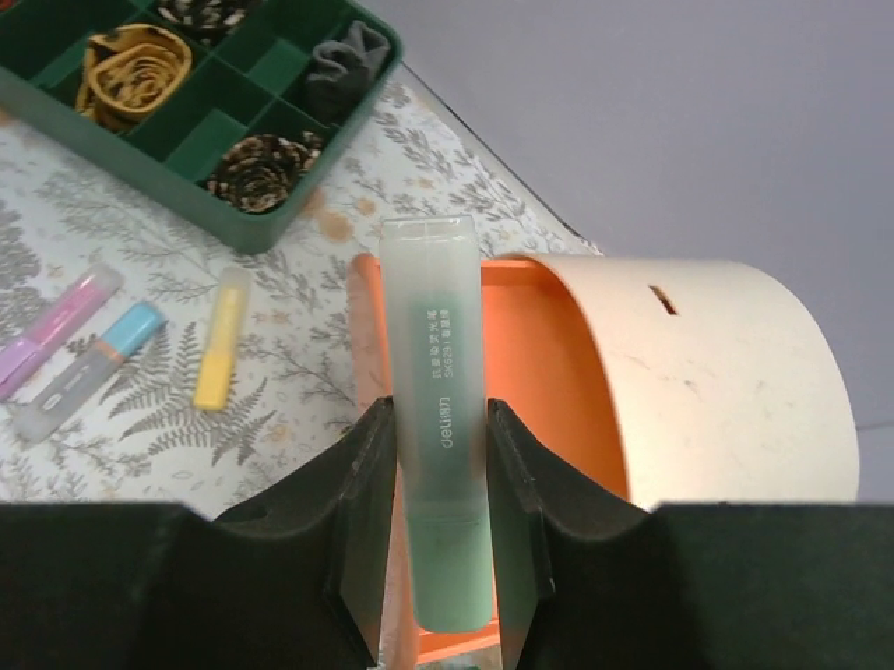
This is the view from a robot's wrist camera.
How long is the blue cap at pixel <129, 334>, as best you can tell, in centimeters? Roughly is fine. Format: JSON Answer: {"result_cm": 4}
Does a 1 cm opening suffice to grasp the blue cap at pixel <129, 334> across its width? Format: JSON Answer: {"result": false}
Which of the green highlighter at pixel <429, 257> or the blue cap at pixel <129, 334> is the shorter distance from the camera? Format: JSON Answer: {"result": "green highlighter"}
Estimate the distance between the camera and the pink highlighter at pixel <94, 286>. Give it in centimeters. Roughly is fine. Format: JSON Answer: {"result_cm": 41}
